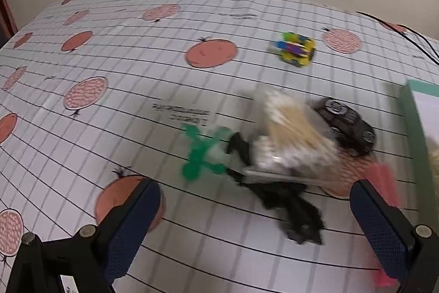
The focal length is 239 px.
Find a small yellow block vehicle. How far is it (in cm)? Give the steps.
Position in the image: (295, 47)
Edges: (289, 64), (299, 34)
Size in the image = √((299 − 289)² + (64 − 34)²) = 32 px
Actual size ≈ 3.9 cm
Depth = focal length × actual size ÷ size in the image = 239 × 3.9 ÷ 32 = 29.1 cm
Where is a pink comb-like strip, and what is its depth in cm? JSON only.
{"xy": [383, 185], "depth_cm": 16.9}
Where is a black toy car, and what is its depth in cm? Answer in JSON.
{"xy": [348, 125], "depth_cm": 20.4}
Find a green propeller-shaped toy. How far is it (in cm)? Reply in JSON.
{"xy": [200, 154], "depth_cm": 20.3}
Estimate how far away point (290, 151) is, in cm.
16.9
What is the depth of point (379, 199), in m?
0.085
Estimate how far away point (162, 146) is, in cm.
21.7
